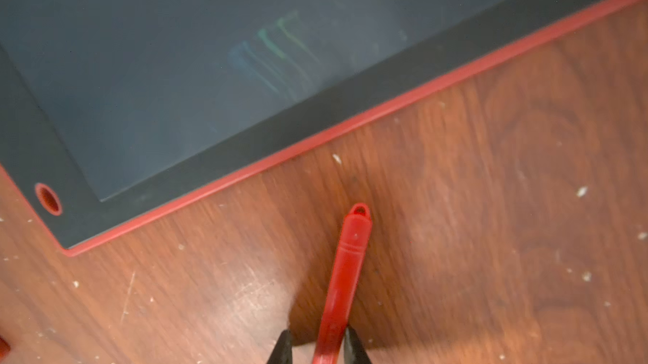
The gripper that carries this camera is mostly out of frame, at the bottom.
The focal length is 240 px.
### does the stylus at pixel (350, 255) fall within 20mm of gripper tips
No

